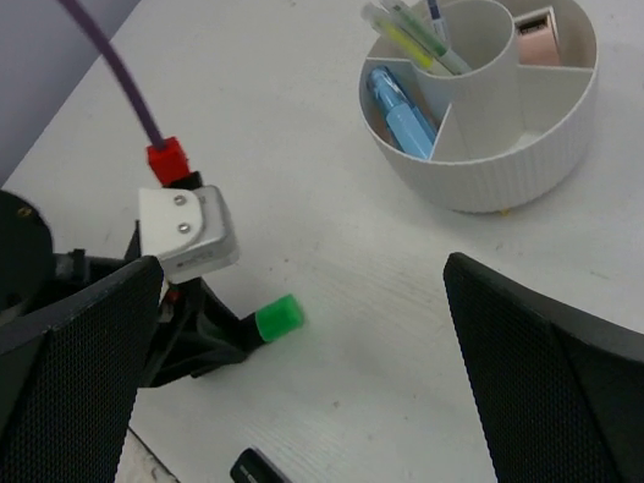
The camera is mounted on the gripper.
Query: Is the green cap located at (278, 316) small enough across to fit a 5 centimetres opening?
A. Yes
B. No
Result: A. Yes
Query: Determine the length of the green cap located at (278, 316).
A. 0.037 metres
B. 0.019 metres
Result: A. 0.037 metres
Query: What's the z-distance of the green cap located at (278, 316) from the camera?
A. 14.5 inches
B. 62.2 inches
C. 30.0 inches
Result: A. 14.5 inches
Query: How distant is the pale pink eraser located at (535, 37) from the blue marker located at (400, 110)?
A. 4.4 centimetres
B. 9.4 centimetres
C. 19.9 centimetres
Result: B. 9.4 centimetres
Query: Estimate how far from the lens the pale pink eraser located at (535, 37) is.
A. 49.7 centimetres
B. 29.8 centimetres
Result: B. 29.8 centimetres
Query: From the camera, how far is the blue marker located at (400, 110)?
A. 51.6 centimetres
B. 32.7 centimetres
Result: B. 32.7 centimetres
